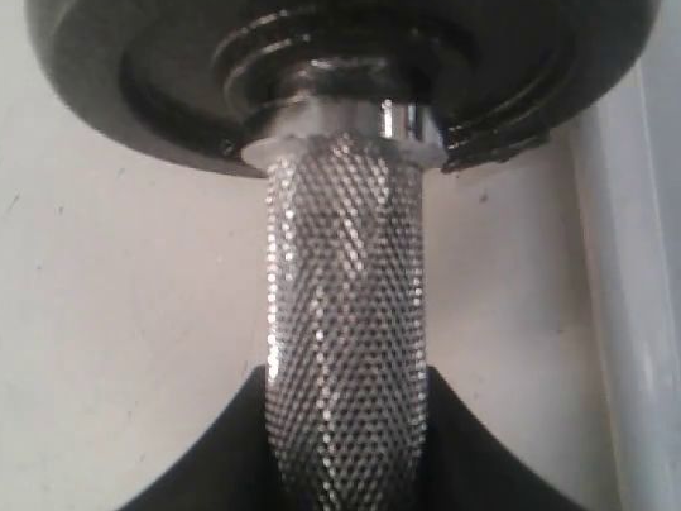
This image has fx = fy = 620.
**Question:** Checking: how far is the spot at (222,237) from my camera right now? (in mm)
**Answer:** 168 mm

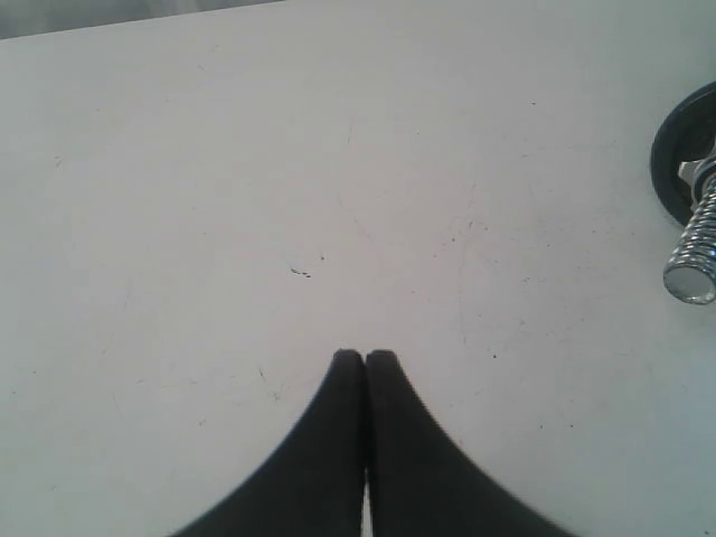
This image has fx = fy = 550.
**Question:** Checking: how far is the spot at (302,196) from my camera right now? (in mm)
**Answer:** 380 mm

